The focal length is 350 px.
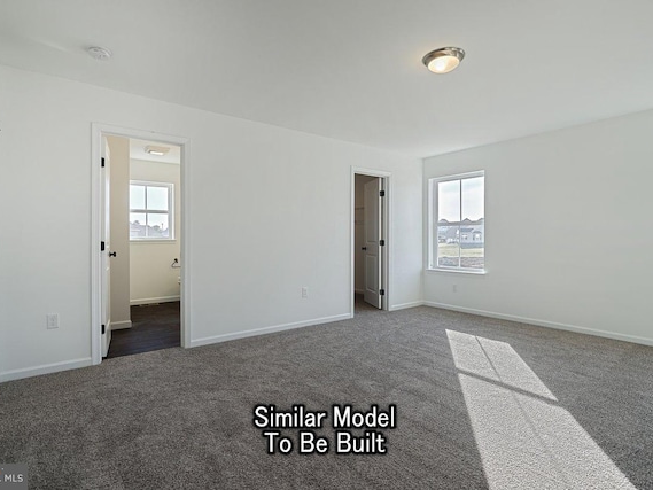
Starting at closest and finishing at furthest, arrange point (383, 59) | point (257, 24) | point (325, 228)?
point (257, 24) → point (383, 59) → point (325, 228)

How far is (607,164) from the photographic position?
13.7 ft

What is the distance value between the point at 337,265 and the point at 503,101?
8.86 ft

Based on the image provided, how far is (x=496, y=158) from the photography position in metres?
5.12

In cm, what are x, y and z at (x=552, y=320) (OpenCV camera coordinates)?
(288, 97, 461)

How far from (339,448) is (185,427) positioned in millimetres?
938

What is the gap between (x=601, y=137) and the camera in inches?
165

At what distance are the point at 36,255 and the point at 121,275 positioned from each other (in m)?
1.63

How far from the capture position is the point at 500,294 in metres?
5.08

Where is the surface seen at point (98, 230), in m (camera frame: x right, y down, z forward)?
(-2.05, -0.13, 3.10)

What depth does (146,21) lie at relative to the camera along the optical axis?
2.20 m

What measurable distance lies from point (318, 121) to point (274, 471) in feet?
11.4

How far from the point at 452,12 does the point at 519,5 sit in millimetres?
367

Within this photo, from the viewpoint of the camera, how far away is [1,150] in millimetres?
2710

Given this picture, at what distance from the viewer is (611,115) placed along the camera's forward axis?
402 cm

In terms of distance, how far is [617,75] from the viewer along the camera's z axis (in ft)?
9.90

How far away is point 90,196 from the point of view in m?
3.07

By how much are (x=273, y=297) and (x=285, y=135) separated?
200cm

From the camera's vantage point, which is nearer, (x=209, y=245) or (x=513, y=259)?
(x=209, y=245)

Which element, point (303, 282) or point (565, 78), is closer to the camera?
point (565, 78)

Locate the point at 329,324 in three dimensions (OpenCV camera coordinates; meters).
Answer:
(0.04, 1.05, 4.68)

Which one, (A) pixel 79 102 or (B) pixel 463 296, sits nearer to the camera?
(A) pixel 79 102

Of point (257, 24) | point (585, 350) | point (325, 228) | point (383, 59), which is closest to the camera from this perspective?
point (257, 24)
